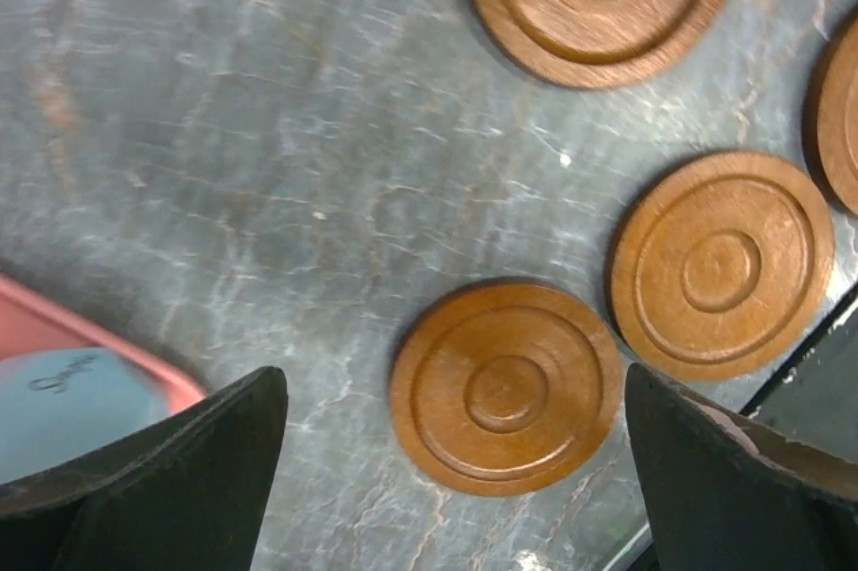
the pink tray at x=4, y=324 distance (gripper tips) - 0.205 m.
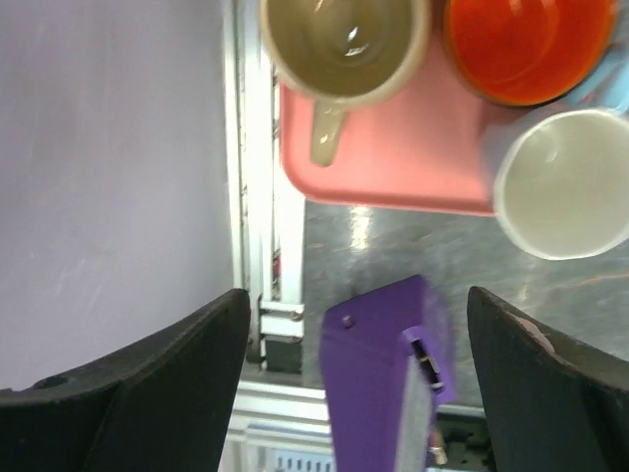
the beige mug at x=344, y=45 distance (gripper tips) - 0.224 m.
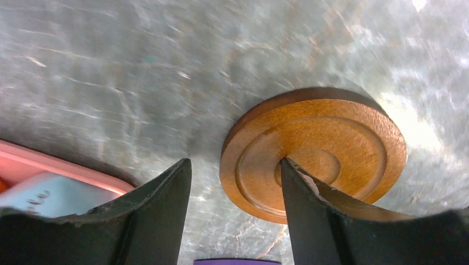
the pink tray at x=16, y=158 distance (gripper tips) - 0.128 m.
